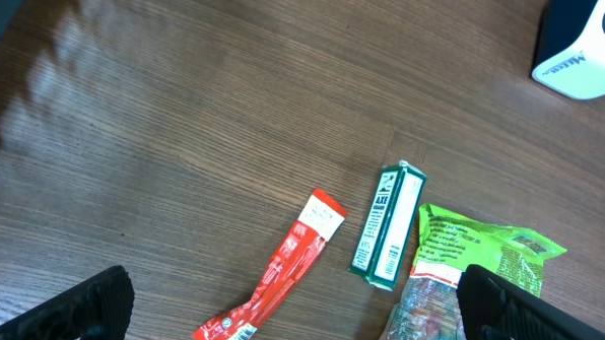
### Estimate depth: the surface at (169, 272). Measure in cm. Reply in plain English.
The distance between the lens and the surface at (169, 272) is 23.9cm.

### Which is closest to the camera between the surface at (137, 171) and the surface at (292, 105)? Reply in plain English.
Of the surface at (137, 171) and the surface at (292, 105), the lower depth value goes to the surface at (137, 171).

### Depth estimate for the surface at (2, 4), please. Measure in cm. Reply in plain English.
Seen from the camera, the surface at (2, 4) lies at a depth of 21.5cm.

### Depth of the surface at (163, 306) from the viewer in cm? Reply in plain English.
From where the picture was taken, the surface at (163, 306) is about 23.6cm away.

### Estimate how far from the lens the surface at (376, 241) is. Measure in cm. Reply in plain English.
The range from the camera to the surface at (376, 241) is 25.6cm.

### I'd like the distance from the camera to the surface at (513, 12). Measure in cm. Reply in plain English.
The surface at (513, 12) is at a depth of 36.3cm.

### How far apart, point to point, are the surface at (163, 306) and the surface at (376, 241) in cm? Reply in plain English.
Taking depth into account, the surface at (163, 306) and the surface at (376, 241) are 16.4cm apart.

